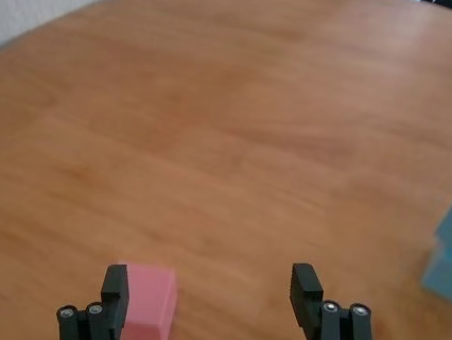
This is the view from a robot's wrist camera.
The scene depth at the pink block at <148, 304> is 19.5 cm.
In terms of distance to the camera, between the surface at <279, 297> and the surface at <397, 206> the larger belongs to the surface at <397, 206>.
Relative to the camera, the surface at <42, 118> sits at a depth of 33.1 cm.
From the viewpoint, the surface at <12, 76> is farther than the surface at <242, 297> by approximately 13.6 cm.
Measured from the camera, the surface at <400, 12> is 47.1 cm away.
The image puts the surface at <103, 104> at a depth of 34.6 cm.
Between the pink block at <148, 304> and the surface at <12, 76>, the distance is 28.3 cm.
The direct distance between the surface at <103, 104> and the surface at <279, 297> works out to 21.5 cm.
